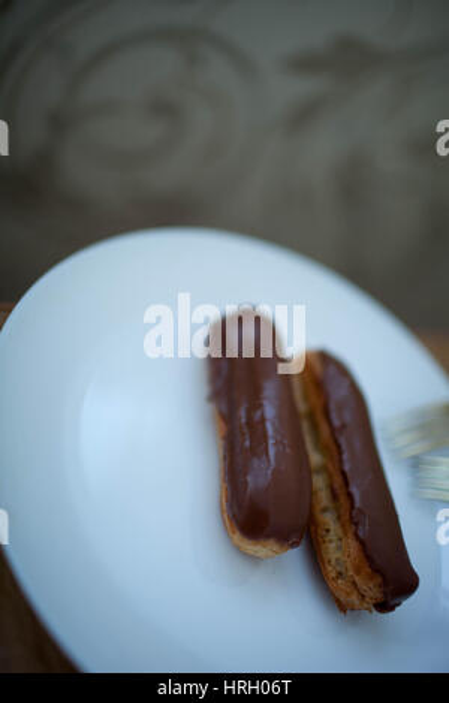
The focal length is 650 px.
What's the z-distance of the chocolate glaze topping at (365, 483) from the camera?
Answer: ~26.8 centimetres
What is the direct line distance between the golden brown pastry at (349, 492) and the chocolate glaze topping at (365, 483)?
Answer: ~0.8 centimetres
